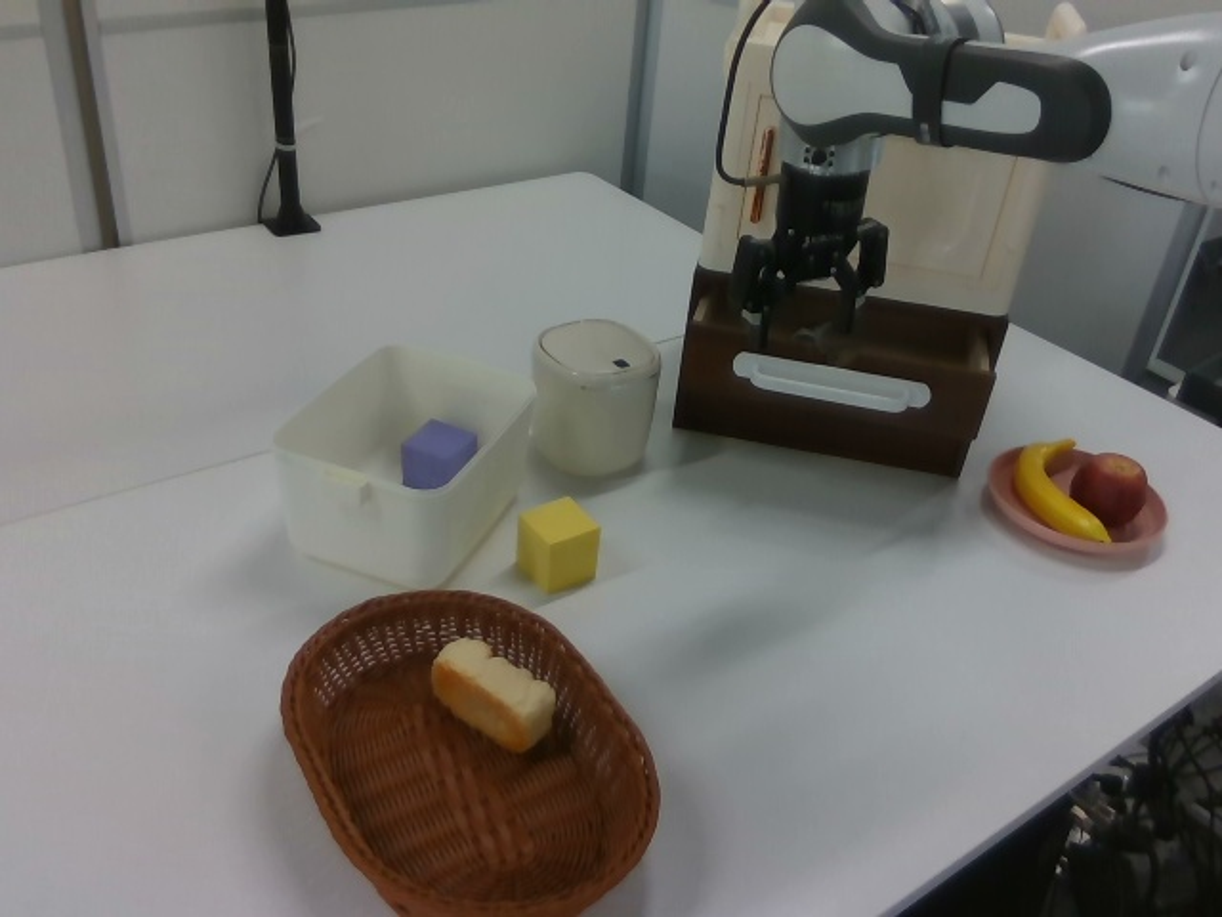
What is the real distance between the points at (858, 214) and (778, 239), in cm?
7.0
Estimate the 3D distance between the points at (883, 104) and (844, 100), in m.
0.029
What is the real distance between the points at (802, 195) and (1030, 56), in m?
0.289
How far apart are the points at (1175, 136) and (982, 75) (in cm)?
11.7
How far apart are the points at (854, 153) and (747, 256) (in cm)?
12.3
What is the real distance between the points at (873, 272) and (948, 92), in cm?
33.4
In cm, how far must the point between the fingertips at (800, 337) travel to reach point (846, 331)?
4.4
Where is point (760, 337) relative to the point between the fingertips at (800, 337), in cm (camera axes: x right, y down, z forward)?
-4.1, 0.3, -3.1
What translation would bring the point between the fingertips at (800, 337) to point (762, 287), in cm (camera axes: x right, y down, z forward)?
-4.0, -4.0, -3.9
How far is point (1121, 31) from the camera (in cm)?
68.4
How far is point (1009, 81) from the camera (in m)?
0.694
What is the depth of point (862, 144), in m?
0.931
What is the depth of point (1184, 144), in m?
0.653
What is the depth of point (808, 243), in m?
1.003
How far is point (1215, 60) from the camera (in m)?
0.638
